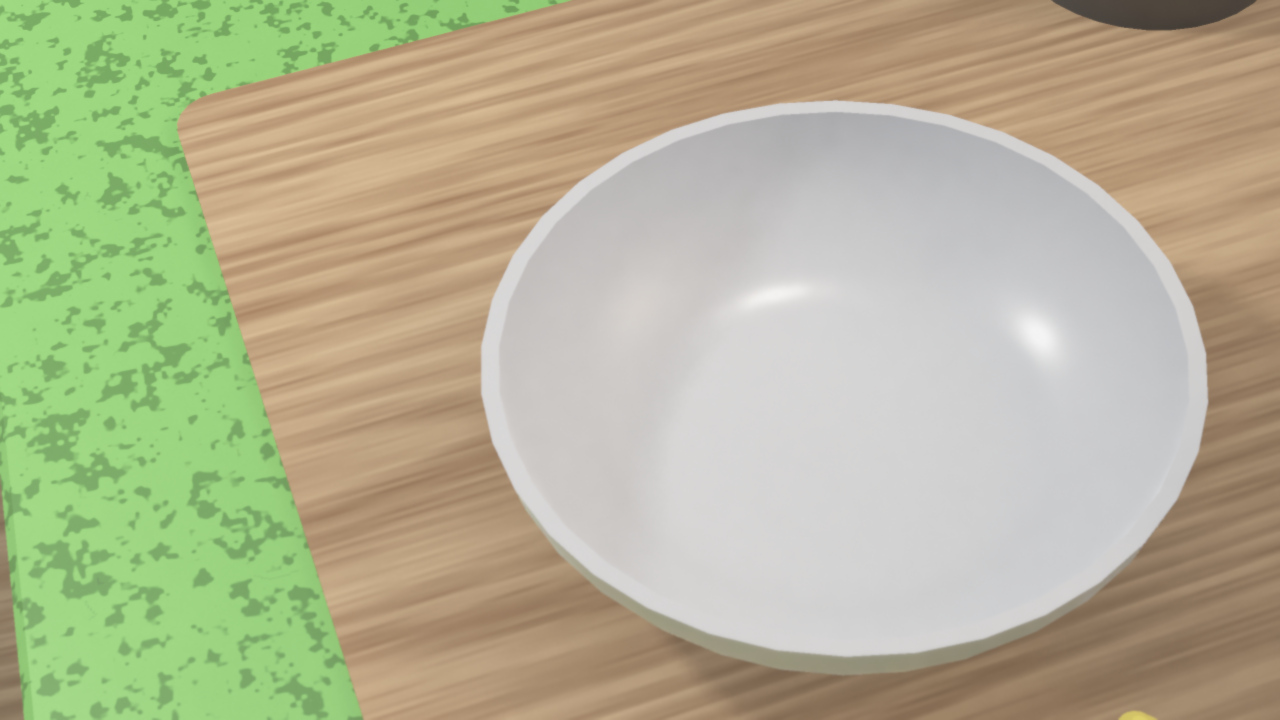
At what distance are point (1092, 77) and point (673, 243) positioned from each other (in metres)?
0.11

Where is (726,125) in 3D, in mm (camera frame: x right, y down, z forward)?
(16, -43, 410)

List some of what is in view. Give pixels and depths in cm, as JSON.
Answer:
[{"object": "bowl", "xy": [843, 385], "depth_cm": 40.5}]

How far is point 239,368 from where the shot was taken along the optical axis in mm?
421

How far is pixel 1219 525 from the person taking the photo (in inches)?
15.24

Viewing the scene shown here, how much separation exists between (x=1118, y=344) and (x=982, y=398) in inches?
1.05

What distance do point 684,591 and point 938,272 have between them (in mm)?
86

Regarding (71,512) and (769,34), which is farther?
(769,34)

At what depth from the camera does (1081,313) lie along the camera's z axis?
1.310 ft

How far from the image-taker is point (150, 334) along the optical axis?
1.403 ft

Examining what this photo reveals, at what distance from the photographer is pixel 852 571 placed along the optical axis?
14.91 inches

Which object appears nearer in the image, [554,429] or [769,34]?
[554,429]

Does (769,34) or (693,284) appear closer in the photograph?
(693,284)

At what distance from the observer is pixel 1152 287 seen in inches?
15.15

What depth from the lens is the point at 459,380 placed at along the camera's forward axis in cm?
41.4

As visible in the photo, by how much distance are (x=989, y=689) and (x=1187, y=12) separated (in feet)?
0.56

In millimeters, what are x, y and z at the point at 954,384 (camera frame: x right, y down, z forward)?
(57, 4, 404)

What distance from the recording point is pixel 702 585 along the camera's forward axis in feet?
1.23
